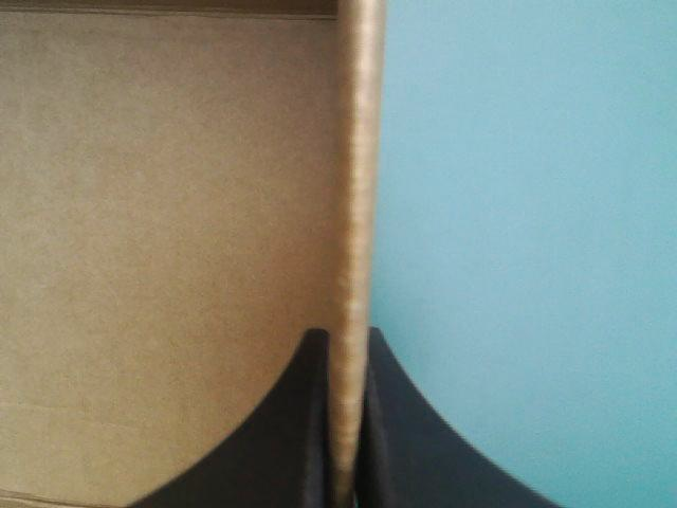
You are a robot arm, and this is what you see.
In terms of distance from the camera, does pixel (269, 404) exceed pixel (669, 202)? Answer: No
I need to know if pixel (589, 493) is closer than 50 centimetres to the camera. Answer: Yes
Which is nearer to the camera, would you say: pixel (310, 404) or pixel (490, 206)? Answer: Pixel (310, 404)
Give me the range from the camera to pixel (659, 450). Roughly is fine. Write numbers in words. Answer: Twenty-seven centimetres
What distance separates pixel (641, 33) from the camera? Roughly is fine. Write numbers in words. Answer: Twenty-nine centimetres
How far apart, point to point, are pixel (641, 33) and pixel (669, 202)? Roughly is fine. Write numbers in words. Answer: Nine centimetres
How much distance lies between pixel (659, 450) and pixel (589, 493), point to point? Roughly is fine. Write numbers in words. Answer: Four centimetres
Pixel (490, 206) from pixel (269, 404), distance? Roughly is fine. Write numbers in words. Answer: Twenty-two centimetres
